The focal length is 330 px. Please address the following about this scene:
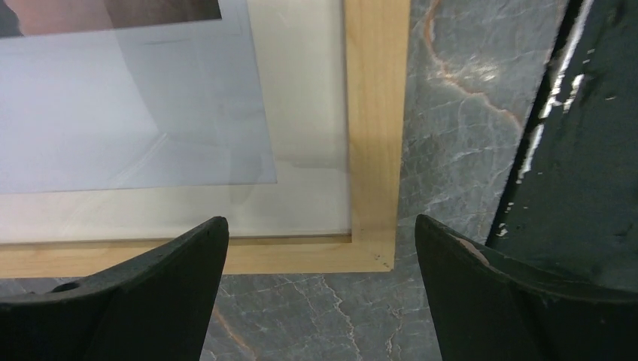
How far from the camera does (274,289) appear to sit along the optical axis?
0.205 metres

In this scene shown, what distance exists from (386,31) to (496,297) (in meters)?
0.088

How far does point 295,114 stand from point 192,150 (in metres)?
0.051

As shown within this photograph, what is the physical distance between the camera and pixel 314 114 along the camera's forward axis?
0.462ft

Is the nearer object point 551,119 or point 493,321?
point 493,321

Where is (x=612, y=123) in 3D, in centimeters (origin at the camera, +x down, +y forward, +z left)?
(-2.5, 13.7, -12.3)

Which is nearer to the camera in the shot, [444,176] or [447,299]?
[447,299]

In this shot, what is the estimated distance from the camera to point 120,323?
7.0cm

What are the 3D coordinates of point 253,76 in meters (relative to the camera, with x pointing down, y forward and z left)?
(-0.043, 0.133, 0.029)

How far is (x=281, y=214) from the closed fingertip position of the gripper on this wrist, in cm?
2.8

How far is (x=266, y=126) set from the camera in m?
0.145

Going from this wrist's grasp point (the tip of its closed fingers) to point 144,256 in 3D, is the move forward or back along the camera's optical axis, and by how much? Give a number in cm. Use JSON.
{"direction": "back", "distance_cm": 5.2}

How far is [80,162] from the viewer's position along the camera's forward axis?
0.509 feet

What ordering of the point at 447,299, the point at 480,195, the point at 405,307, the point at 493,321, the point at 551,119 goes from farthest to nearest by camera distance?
the point at 405,307 → the point at 480,195 → the point at 551,119 → the point at 447,299 → the point at 493,321

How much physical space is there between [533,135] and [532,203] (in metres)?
0.037

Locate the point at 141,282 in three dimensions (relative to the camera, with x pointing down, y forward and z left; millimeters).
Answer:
(24, 78, 44)

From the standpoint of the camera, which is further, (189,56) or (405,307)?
(405,307)

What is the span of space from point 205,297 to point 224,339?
139 mm

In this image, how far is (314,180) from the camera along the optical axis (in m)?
0.158

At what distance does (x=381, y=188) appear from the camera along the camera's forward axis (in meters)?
0.145

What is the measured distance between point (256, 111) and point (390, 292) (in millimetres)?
136

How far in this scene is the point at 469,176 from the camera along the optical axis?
0.155m

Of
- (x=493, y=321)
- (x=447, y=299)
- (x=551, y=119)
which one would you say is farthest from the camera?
(x=551, y=119)

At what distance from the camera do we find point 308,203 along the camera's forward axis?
16.4 centimetres

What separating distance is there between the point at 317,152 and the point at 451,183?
0.221 feet

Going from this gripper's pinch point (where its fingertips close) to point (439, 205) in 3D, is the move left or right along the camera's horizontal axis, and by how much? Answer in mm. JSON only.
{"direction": "right", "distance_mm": 60}

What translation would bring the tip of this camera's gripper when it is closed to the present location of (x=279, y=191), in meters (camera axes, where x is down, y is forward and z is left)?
(-0.014, 0.012, 0.020)
